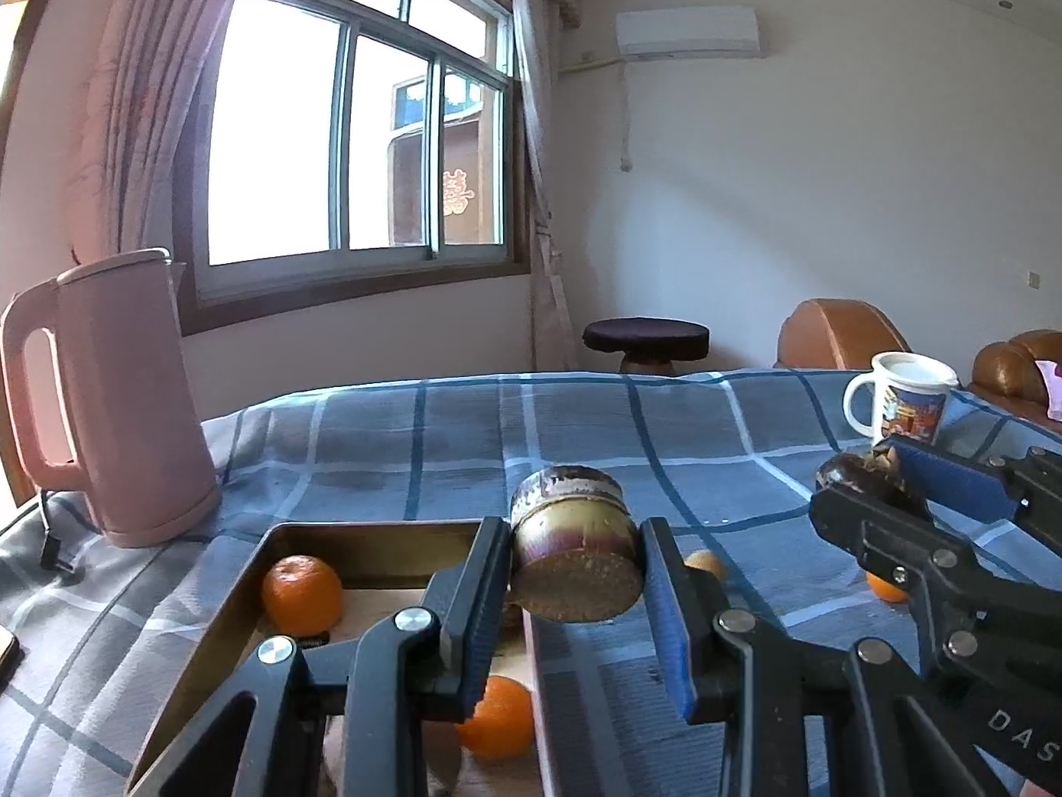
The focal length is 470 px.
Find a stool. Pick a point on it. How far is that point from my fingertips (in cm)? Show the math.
Where the fingertips would meet: pixel (568, 531), depth ≈ 13.1 cm
Stool: pixel (651, 342), depth ≈ 211.7 cm
Forward = object depth − fingertip depth = 211.7 − 13.1 = 198.6 cm
Right of the fingertips ≈ 37.8 cm
Down from the fingertips ≈ -33.9 cm
Distance = √(forward² + right² + down²) = √(198.6² + 37.8² + (-33.9)²) = 205.0 cm
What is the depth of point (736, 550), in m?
0.288
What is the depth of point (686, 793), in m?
0.131
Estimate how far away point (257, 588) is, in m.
0.196
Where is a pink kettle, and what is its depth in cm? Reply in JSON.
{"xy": [172, 476], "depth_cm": 27.7}
